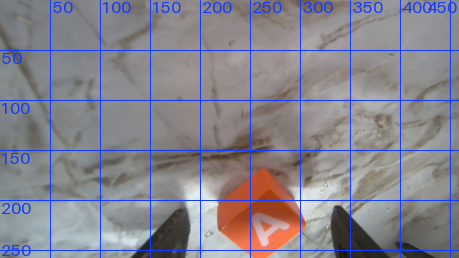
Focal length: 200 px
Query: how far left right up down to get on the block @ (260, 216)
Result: 0.0 in right and 0.4 in up.
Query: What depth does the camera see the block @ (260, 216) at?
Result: 3.4 in.
